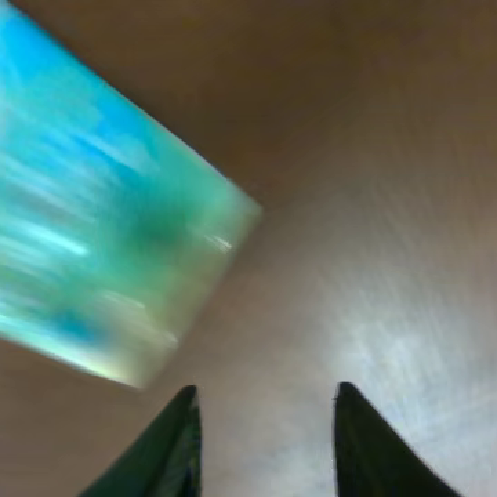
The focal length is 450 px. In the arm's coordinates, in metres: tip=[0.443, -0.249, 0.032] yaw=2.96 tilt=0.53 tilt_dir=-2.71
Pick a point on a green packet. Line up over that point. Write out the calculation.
Green packet: at (29, 213)
Where the gripper would land: (210, 345)
Gap right in the picture ≈ -0.043 m
Gap up in the picture ≈ 0.040 m
Picture right, in the arm's axes = (cos(yaw), sin(yaw)) = (cos(2.96), sin(2.96)) = (-0.984, 0.181)
Picture up, in the arm's axes = (-sin(yaw), cos(yaw)) = (-0.181, -0.984)
Move = gap right × picture right + gap up × picture up = -0.043 × (-0.984, 0.181) + 0.040 × (-0.181, -0.984) = (0.035, -0.047) m
New position = tip + move = (0.443, -0.249) + (0.035, -0.047) = (0.478, -0.296) m
Distance to move = √(0.035² + (-0.047)²) = 0.059 m
Already lined up (within 0.02 m)? 0.059 ≥ 0.02, so no
